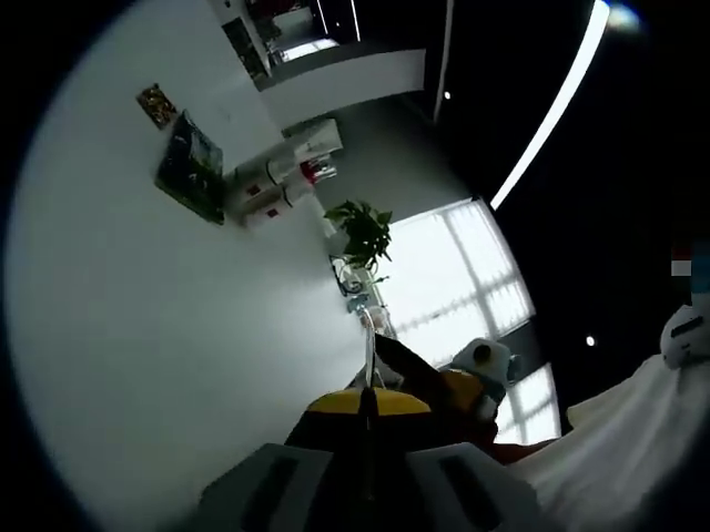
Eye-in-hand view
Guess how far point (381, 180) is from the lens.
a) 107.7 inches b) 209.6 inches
a)
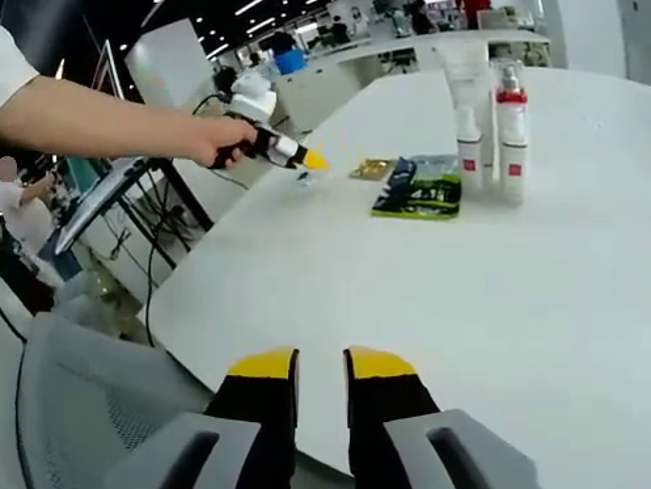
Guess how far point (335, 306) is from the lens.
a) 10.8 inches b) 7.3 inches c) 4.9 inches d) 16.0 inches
a)
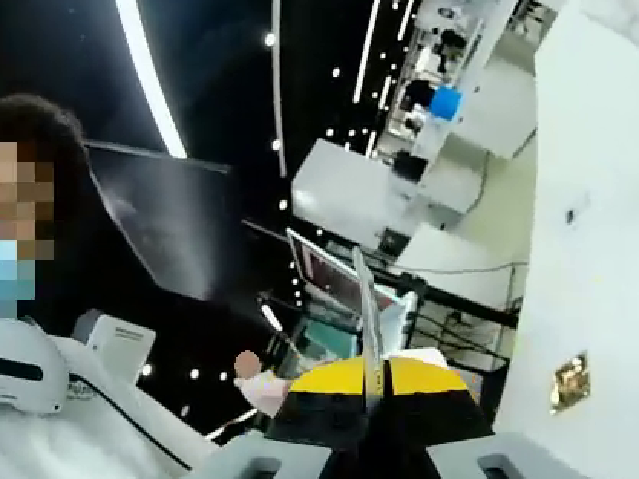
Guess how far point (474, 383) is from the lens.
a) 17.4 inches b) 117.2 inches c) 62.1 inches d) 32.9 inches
c)
